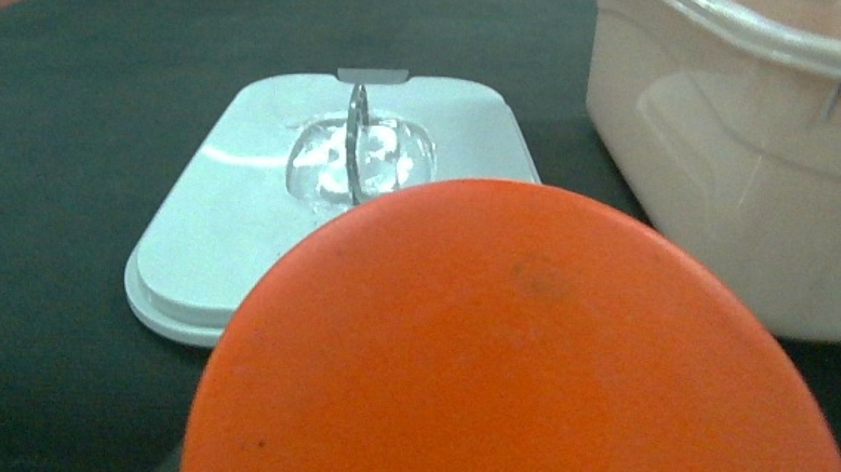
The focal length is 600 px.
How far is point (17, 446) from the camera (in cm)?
26.0
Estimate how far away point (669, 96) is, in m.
0.315
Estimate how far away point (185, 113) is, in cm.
52.7
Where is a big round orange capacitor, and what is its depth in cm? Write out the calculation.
Position in the image: (516, 376)
Opposite edges: (208, 366), (794, 366)
Apparent size = 794 - 208 = 586 px
Physical size ≈ 6.7 cm
Distance = focal length × physical size / apparent size = 600 × 6.7 / 586 = 6.9 cm
